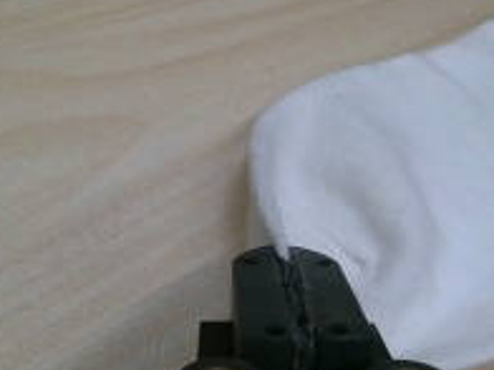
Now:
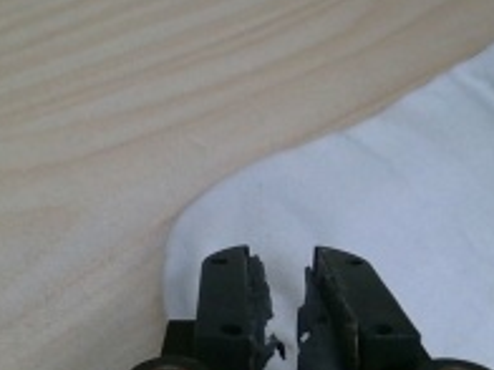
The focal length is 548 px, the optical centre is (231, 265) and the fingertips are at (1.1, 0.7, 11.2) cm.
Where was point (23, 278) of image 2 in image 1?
[89, 186]
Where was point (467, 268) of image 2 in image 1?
out of view
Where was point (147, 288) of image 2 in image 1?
[218, 204]
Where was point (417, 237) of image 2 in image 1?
out of view
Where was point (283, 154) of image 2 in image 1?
[361, 69]
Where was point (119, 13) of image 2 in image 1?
out of view
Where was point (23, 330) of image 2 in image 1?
[89, 239]
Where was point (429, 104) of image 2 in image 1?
out of view
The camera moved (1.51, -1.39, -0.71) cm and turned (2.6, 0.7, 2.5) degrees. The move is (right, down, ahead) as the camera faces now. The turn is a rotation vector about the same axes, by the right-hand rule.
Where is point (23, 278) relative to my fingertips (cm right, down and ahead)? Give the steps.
In image 1: (89, 186)
Lens distortion: small
Without the rotation = (89, 186) rotated by (-2.6, -0.7, -2.5) degrees = (80, 217)
Disparity in y = 217 - 278 = -61 px
Pixels from centre = 217 - 265 = -48 px
Depth = (focal length × move down - pixels from centre × move ahead) / disparity = (548 × (-1.39) - (-48) × (-0.71)) / (-61) = (-761.72 - 34.08) / (-61) = -795.8 / (-61) = 13.0 cm
Right of the camera = (x - centre x) × depth / focal length = (23 - 231) × 13.0 / 548 = -4.9 cm
Down from the camera = (y - centre y) × depth / focal length = (278 - 265) × 13.0 / 548 = 0.3 cm
From the fingertips = (right, down, depth) - fingertips = (-4.9, 0.3, 13.0) - (1.1, 0.7, 11.2) = (-6.0, -0.4, 1.8) cm
Would closing now pinch that exact spot? no
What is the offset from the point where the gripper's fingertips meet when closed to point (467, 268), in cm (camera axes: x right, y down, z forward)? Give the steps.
In image 1: out of view, so can't triangulate
Depth ≈ 15.2 cm
Right of the camera = (x - centre x) × depth / focal length = (467 - 231) × 15.2 / 548 = 6.5 cm
Down from the camera = (y - centre y) × depth / focal length = (268 - 265) × 15.2 / 548 = 0.1 cm
From the fingertips = (right, down, depth) - fingertips = (6.5, 0.1, 15.2) - (1.1, 0.7, 11.2) = (5.4, -0.6, 4.0) cm
Would closing now pinch that exact spot? no
